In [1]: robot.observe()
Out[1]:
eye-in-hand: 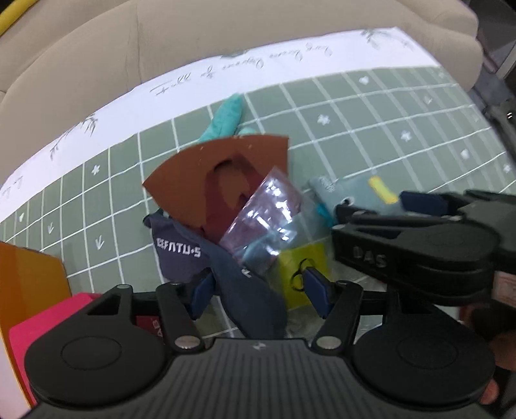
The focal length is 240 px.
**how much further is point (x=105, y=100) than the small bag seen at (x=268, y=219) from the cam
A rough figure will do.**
approx. 0.14 m

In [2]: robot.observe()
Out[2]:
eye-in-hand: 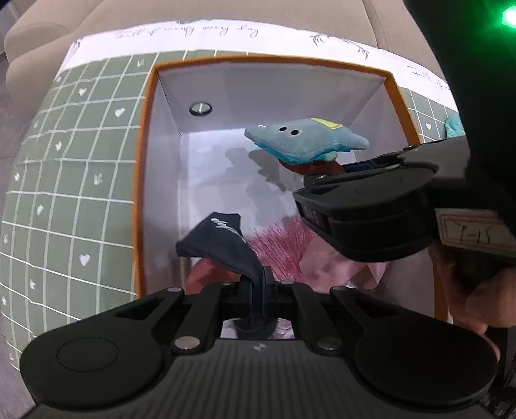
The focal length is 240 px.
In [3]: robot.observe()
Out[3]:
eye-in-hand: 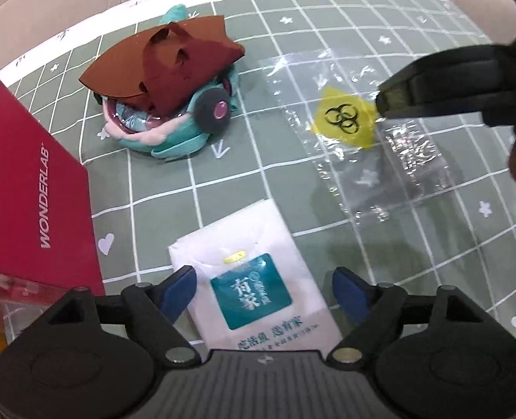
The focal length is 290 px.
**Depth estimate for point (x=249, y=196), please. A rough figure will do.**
approx. 0.19 m

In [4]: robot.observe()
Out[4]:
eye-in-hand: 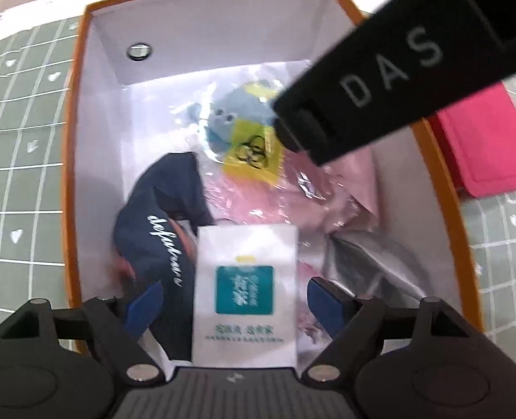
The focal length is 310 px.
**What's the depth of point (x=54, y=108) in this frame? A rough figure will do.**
approx. 0.27 m

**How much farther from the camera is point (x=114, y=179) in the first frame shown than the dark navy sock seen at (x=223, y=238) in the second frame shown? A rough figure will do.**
0.10 m

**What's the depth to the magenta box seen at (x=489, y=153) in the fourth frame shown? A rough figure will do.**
approx. 0.17 m

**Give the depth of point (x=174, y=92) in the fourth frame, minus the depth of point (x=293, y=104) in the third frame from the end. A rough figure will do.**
0.05 m

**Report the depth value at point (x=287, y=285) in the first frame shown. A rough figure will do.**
approx. 0.18 m

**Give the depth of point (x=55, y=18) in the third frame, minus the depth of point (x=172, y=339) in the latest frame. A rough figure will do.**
0.14 m

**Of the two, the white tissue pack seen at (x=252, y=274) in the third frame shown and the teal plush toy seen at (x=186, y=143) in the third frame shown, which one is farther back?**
the teal plush toy

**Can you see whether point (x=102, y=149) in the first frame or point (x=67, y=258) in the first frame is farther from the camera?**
point (x=102, y=149) in the first frame

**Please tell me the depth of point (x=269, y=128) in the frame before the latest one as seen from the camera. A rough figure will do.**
approx. 0.20 m

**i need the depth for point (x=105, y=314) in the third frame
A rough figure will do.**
approx. 0.08 m

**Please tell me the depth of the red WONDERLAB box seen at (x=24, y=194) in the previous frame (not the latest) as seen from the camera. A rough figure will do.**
approx. 0.11 m

